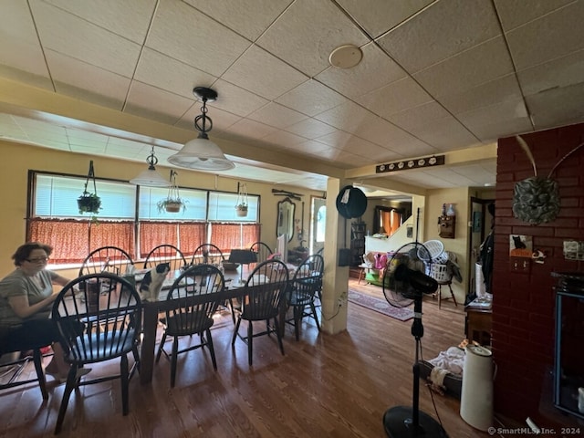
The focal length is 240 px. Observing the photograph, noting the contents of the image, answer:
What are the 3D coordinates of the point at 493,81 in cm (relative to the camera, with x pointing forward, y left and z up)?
(129, -106, 72)

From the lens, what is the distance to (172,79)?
4.59 feet

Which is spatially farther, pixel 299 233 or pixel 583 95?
pixel 299 233

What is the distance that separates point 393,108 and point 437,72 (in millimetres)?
386

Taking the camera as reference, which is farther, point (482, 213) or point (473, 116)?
point (482, 213)

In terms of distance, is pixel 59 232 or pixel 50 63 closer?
pixel 50 63

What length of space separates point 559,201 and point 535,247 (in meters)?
0.35

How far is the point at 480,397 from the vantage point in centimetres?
184

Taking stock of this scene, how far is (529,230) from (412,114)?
1.24 m

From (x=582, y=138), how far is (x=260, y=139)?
2.36 meters

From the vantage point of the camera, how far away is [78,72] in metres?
1.35

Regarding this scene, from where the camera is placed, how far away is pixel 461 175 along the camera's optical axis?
3.72 m

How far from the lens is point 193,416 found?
1.83 m

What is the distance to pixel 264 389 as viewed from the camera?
2.16m

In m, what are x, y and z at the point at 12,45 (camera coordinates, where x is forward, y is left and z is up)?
(1.15, 1.32, 0.82)

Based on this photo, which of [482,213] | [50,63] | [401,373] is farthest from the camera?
[482,213]

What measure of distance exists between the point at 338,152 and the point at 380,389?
2.32 metres

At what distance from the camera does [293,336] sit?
317 cm

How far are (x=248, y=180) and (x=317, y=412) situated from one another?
4.27 m

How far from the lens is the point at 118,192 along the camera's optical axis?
3.89 meters

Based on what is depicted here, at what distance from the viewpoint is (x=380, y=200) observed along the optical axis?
7.94m

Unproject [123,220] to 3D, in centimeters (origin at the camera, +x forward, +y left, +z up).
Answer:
(394, 271, -2)

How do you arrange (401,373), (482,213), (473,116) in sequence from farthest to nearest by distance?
1. (482,213)
2. (401,373)
3. (473,116)
